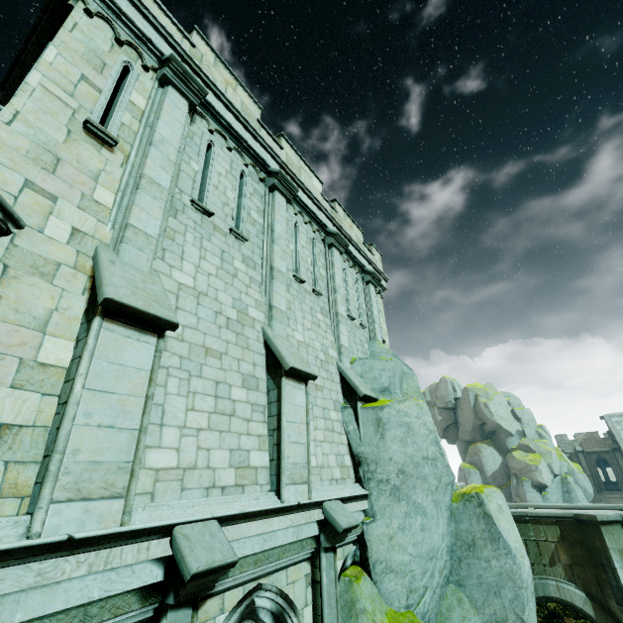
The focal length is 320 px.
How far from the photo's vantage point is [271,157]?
31.3ft

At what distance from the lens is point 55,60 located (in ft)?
16.2

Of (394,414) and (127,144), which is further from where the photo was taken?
(394,414)

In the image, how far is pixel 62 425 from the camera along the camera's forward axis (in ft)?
10.2

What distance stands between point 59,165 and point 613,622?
73.1 ft

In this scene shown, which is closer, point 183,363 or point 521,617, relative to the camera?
point 183,363

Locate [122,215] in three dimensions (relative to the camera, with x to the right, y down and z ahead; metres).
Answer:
(-2.96, -1.50, 4.96)

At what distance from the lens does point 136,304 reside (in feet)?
12.7

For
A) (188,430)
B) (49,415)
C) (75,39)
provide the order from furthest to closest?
(75,39) → (188,430) → (49,415)

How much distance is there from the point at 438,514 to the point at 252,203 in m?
9.13

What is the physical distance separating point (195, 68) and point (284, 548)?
33.0 ft

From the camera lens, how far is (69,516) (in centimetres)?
297

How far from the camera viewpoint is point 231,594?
14.5 ft

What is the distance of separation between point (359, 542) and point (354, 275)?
9022 mm

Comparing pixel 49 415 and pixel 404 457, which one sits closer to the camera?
pixel 49 415

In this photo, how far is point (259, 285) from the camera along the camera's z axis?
750 cm

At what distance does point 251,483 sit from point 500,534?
644cm

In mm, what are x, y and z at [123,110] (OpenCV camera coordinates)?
(-3380, -3614, 5703)

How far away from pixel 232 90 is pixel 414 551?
12.5 metres

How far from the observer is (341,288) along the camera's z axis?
36.1ft

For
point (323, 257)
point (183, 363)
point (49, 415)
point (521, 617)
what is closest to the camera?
point (49, 415)

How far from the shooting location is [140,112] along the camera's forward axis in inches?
239

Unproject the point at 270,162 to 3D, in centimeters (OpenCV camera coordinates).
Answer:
(-120, -441, 941)
